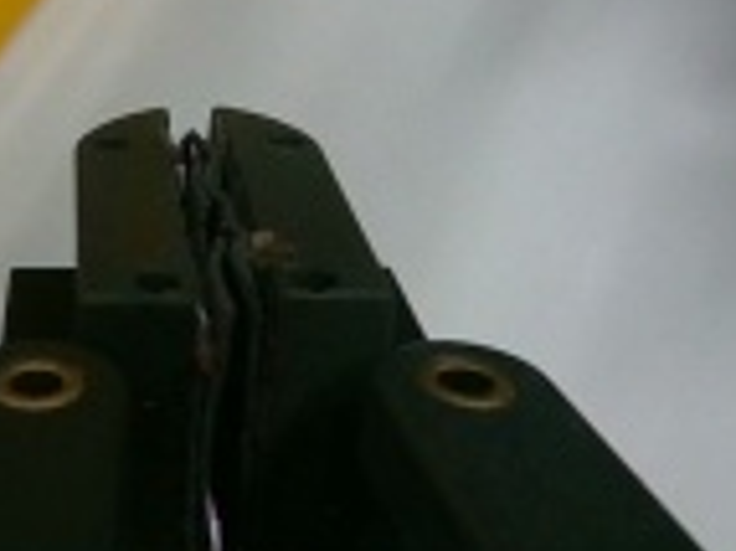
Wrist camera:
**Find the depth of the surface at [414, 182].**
~11.3 in

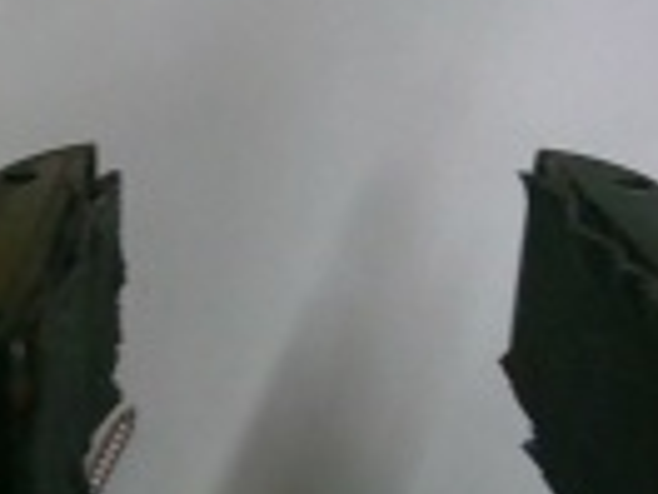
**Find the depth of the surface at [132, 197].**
~6.0 in

